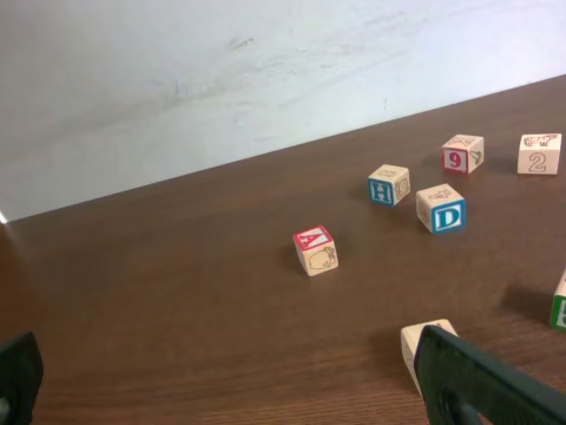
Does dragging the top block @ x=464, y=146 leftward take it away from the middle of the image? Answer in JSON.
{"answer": "no"}
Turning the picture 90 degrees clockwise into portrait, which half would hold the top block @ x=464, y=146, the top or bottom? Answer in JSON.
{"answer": "bottom"}
